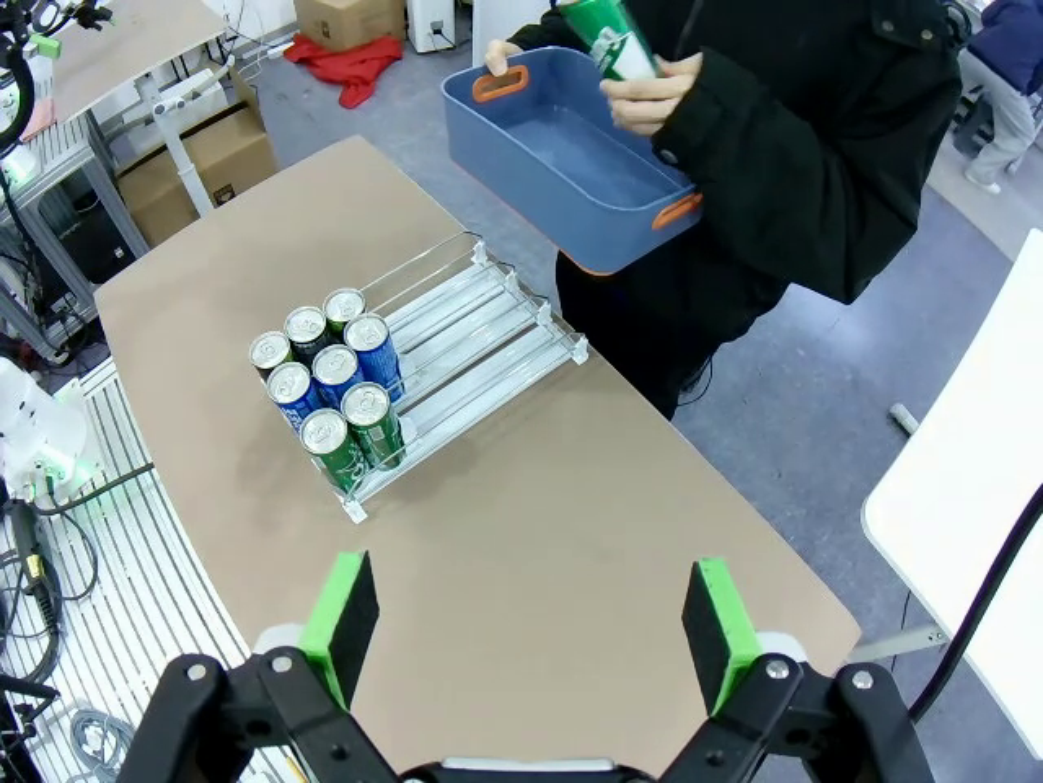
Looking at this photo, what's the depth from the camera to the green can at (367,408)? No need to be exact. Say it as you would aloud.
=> Twenty-four inches.
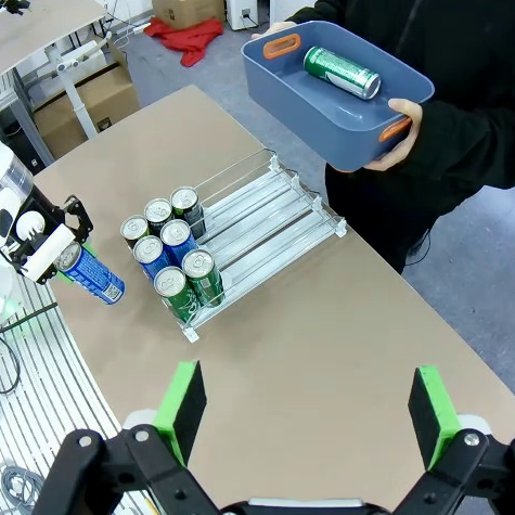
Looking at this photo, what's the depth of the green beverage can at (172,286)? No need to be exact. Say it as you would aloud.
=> Twenty-three inches.
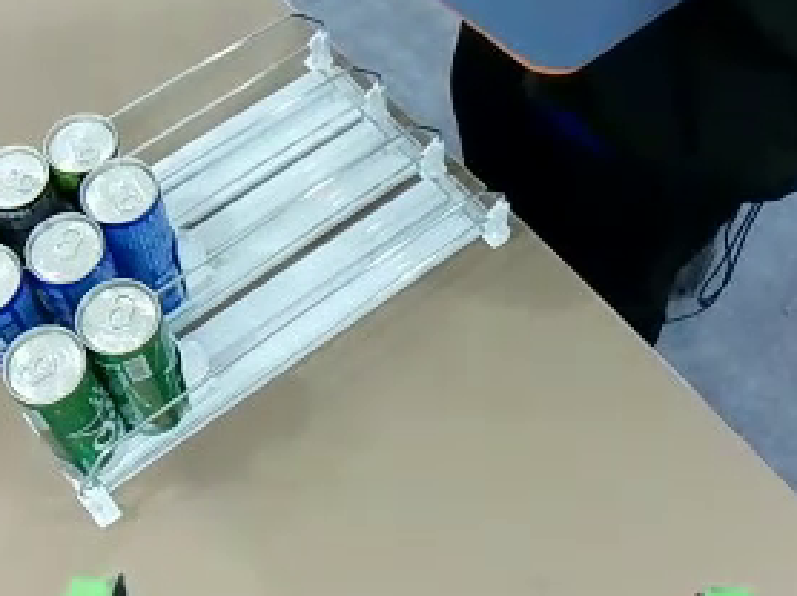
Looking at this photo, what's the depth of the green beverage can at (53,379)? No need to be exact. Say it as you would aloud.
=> Twenty-three inches.
